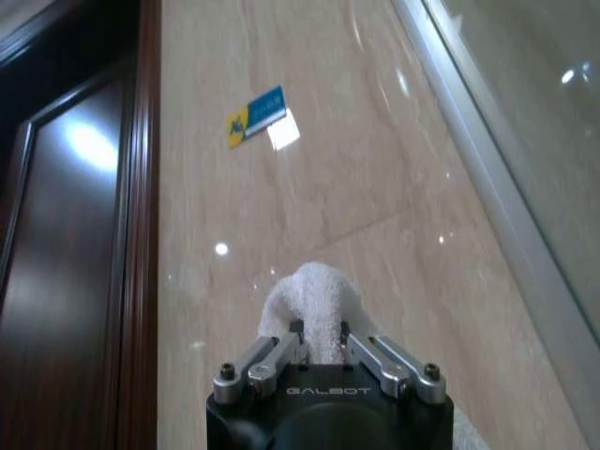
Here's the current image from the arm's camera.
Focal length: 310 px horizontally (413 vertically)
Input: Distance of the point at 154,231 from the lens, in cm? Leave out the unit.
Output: 55.5
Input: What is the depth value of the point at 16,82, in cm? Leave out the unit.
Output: 104.5
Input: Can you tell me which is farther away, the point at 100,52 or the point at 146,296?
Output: point at 100,52
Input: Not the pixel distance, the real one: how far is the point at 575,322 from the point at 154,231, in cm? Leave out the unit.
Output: 59.8
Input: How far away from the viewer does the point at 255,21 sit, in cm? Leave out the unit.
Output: 65.8
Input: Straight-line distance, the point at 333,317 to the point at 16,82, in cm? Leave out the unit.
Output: 138.3
